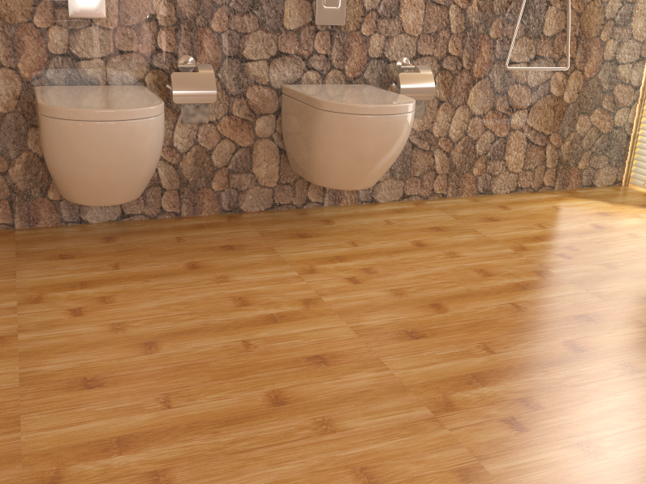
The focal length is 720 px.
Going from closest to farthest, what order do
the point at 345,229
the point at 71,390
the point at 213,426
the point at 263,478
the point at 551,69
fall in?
the point at 263,478 → the point at 213,426 → the point at 71,390 → the point at 345,229 → the point at 551,69

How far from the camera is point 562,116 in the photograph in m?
3.30

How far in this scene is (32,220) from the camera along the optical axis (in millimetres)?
2556

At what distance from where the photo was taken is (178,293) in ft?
6.92

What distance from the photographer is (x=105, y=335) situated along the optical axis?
1.84m

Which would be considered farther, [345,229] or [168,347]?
[345,229]

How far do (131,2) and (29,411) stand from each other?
1.50 meters

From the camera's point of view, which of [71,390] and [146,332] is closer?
[71,390]

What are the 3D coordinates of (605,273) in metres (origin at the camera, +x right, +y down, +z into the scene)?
(0.95, 0.11, 2.44)

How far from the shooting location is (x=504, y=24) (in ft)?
9.94

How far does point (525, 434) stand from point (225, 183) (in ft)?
5.35

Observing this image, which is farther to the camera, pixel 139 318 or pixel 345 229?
pixel 345 229

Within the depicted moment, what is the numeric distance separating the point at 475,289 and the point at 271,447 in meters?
1.04

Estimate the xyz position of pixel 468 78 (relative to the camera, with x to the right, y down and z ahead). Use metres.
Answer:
(0.62, -0.69, 3.05)

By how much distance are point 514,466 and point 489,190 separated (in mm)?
2027

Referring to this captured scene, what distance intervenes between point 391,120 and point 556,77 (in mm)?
1200

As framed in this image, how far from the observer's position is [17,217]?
253 cm

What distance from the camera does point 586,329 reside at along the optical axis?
2018mm

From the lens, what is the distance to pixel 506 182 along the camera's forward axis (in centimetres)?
331

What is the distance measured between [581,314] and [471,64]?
1.33 metres

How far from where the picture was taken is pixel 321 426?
1.51m

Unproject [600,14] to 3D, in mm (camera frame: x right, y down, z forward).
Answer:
(1227, -1006, 3200)

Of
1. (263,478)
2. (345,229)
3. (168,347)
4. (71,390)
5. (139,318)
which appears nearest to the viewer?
(263,478)
